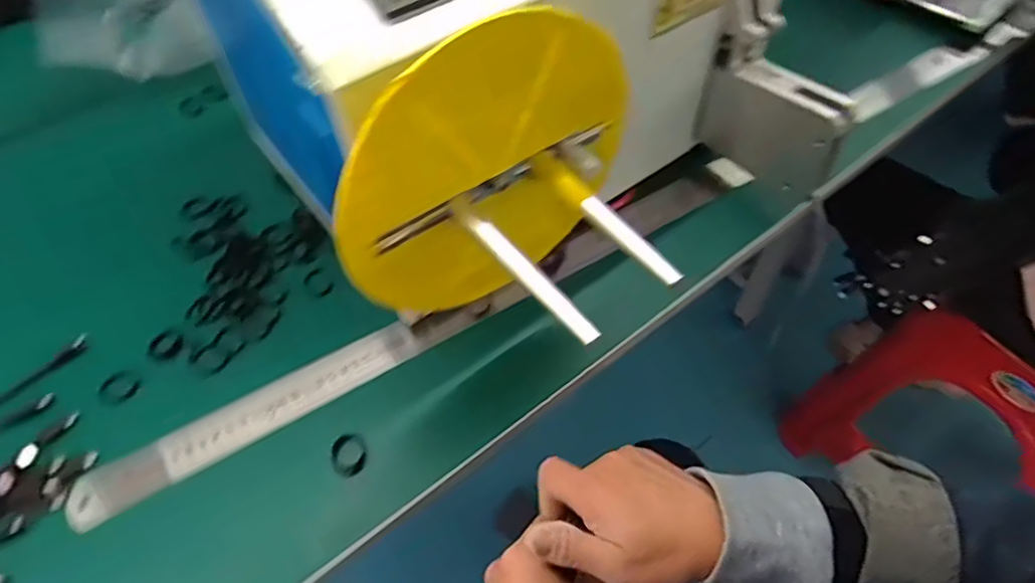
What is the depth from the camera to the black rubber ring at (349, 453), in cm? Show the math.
Edge pixels: (349, 433), (349, 477)
Physical size across the view ≈ 3.1 cm
Size in the image = 477 - 433 = 44 px
Focal length ≈ 610 px
Depth = focal length · physical size / size in the image = 610 · 3.1 / 44 = 43.0 cm
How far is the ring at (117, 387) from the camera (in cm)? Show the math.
Edge pixels: (98, 387), (140, 387)
Physical size across the view ≈ 3.2 cm
Size in the image = 140 - 98 = 42 px
Depth = focal length · physical size / size in the image = 610 · 3.2 / 42 = 46.5 cm
